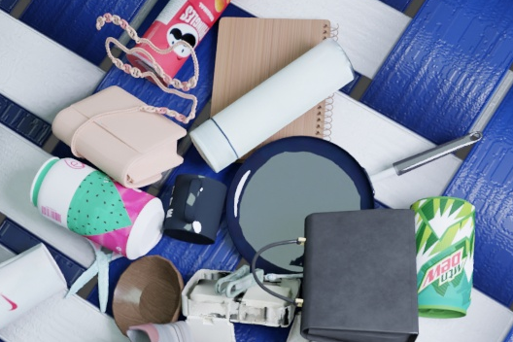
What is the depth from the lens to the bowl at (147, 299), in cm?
118.3
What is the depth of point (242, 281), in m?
1.114
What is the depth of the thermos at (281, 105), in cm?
119.2
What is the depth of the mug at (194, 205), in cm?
117.8
